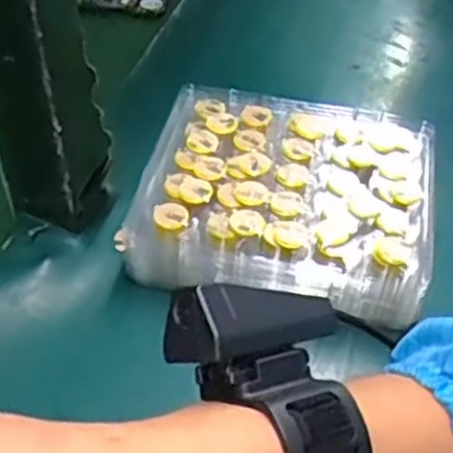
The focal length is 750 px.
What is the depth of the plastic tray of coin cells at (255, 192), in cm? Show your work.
Edges: (139, 179), (434, 234)
Physical size ≈ 18.7 cm
Apparent size = √((434 − 139)² + (234 − 179)²) = 300 px
Distance from the camera = focal length × physical size / apparent size = 750 × 18.7 / 300 = 46.8 cm
